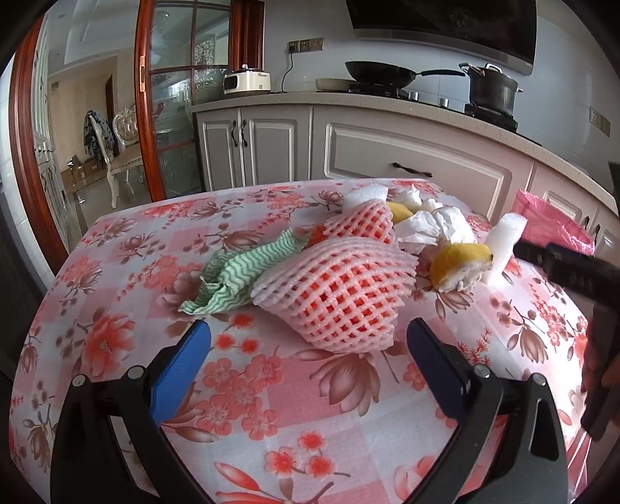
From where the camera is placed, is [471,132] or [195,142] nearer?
[471,132]

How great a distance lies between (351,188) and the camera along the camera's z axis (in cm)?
45.2

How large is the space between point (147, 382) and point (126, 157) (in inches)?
112.23

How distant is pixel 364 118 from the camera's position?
0.64 m

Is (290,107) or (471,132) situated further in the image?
(290,107)

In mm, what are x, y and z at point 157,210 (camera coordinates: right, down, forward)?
(-280, -83, 374)

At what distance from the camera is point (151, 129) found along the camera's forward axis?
951mm

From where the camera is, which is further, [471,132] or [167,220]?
[471,132]

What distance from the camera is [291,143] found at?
84.0cm

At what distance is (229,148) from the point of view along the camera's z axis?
103.5 centimetres

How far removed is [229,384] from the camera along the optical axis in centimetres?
15.1

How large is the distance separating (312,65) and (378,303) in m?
1.49

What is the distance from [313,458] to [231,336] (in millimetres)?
117

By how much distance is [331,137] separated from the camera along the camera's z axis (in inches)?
29.18

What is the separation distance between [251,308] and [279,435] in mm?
117

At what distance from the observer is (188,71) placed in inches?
39.22

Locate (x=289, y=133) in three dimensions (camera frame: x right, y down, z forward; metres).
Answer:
(-0.073, -0.460, 0.818)

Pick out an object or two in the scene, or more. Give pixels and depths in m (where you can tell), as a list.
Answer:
- flowered tablecloth [271,407]: 0.139 m
- pink foam fruit net [341,287]
- white foam block [504,240]: 0.206 m
- green-striped cloth [240,275]: 0.180 m
